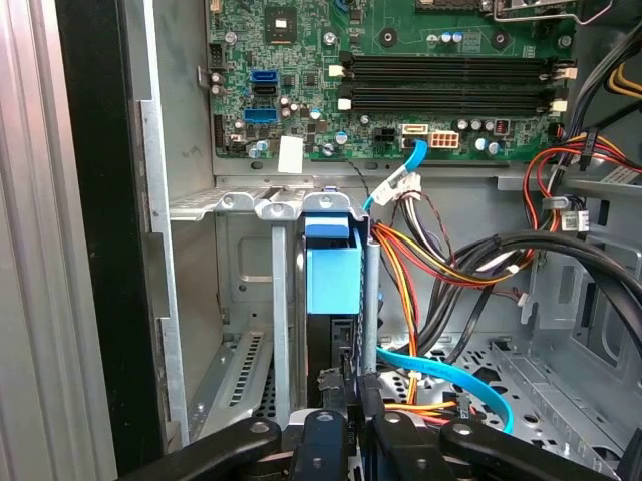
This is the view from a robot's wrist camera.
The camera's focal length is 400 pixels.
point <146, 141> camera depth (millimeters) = 135
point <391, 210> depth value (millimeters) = 300
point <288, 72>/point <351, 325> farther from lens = point <288, 72>
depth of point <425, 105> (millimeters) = 273
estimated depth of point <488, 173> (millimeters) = 298
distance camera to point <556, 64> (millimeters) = 261
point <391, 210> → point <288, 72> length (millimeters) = 123
